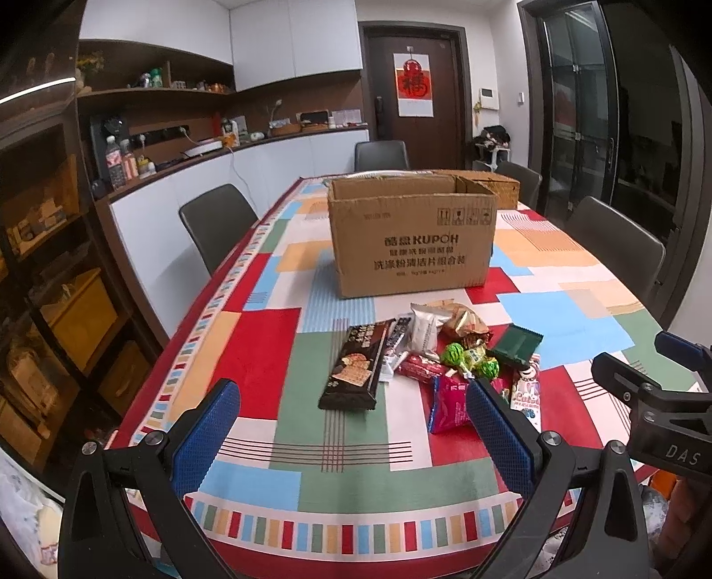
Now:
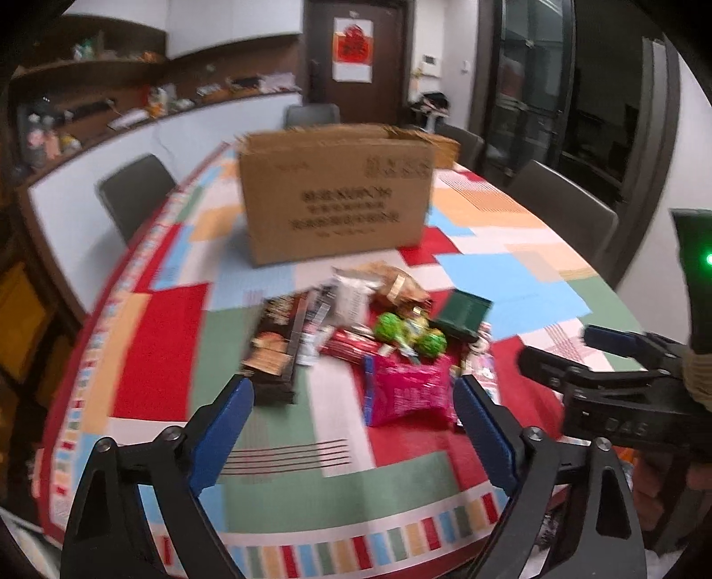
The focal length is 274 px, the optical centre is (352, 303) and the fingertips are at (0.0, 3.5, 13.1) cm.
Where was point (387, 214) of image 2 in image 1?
[456, 258]
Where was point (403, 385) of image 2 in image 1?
[463, 400]
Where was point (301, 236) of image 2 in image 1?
[382, 275]
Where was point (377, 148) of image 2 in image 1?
[446, 200]
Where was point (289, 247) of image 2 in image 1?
[373, 283]
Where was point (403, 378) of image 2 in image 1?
[463, 394]
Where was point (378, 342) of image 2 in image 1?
[444, 366]
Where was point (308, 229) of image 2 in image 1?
[388, 269]
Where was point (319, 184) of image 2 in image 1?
[398, 230]
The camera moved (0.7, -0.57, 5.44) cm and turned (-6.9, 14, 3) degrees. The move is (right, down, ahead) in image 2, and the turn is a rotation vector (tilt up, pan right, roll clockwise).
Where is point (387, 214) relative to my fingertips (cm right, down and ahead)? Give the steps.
Same point in image 1: (456, 258)
Lens distortion: small
Corrected for the turn = (456, 258) rotated by (6.9, -14, -3) degrees = (383, 223)
Parallax in y = 223 - 214 = 9 px, too small to triangulate
Depth by eye ≈ 32.4 cm
Right of the camera ≈ 4.3 cm
Down from the camera ≈ -10.9 cm
From the fingertips = (right, down, depth) - fingertips = (4.3, -10.9, 32.4) - (0.0, 3.5, 13.1) = (4.3, -14.4, 19.3) cm
Between the fingers? no
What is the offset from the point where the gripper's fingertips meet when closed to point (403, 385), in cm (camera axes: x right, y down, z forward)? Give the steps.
Same point in image 1: (463, 400)
Lens distortion: too large to triangulate
Depth by eye ≈ 19.2 cm
Right of the camera ≈ 3.7 cm
Down from the camera ≈ 6.0 cm
From the fingertips = (right, down, depth) - fingertips = (3.7, 6.0, 19.2) - (0.0, 3.5, 13.1) = (3.7, 2.5, 6.1) cm
Between the fingers? no
